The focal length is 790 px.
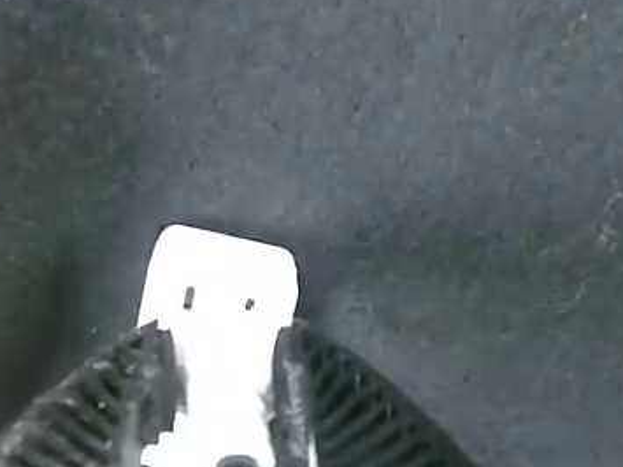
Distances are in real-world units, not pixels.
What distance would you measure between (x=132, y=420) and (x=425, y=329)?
0.086 m

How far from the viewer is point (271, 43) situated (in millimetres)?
159

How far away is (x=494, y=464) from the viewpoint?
0.617ft

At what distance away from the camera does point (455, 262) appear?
0.173 metres

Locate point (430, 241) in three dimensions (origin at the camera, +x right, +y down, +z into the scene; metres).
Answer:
(0.025, 0.002, 0.171)

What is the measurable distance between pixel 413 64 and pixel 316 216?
0.037 meters

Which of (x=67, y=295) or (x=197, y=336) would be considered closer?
(x=197, y=336)

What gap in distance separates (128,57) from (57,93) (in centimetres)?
1.7

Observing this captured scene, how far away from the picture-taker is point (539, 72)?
0.530 ft

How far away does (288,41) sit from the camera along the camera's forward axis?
0.159 metres

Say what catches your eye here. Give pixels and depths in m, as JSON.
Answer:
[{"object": "white connector", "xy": [227, 302], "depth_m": 0.153}]

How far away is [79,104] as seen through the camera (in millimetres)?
162

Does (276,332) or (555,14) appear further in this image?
(555,14)

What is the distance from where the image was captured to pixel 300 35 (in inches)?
6.24

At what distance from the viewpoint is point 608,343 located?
0.587 ft

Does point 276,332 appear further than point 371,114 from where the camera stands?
No

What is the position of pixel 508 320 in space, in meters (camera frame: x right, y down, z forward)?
(0.043, 0.019, 0.177)

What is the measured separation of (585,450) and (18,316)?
133 mm
